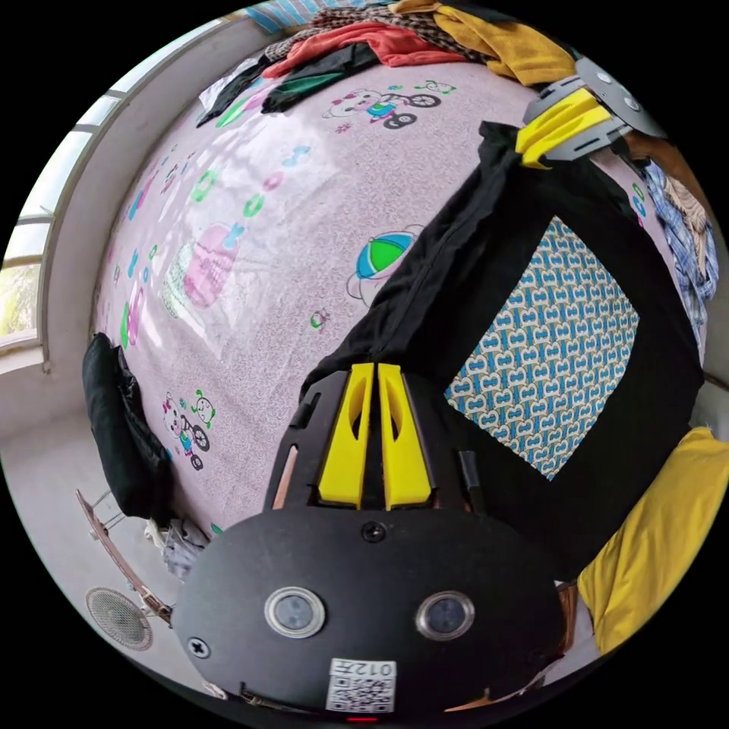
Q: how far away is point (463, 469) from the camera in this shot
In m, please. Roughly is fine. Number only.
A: 0.07
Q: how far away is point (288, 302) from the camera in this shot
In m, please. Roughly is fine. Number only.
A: 0.17
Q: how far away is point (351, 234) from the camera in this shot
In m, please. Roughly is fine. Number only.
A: 0.17
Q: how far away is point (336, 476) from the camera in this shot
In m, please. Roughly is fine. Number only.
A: 0.07
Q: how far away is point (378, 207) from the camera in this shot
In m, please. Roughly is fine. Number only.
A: 0.17
